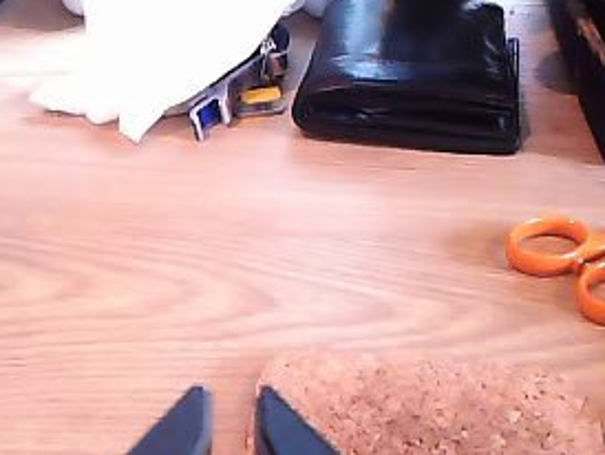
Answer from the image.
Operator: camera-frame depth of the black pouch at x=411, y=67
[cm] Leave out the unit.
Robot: 42
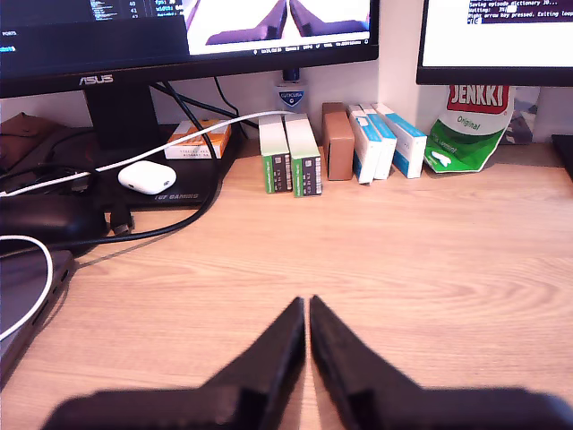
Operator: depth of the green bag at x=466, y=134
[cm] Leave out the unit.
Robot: 52
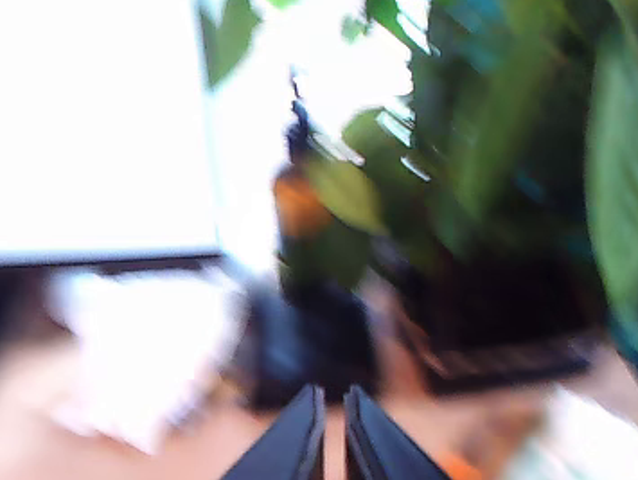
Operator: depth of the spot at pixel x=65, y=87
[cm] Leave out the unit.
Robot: 44
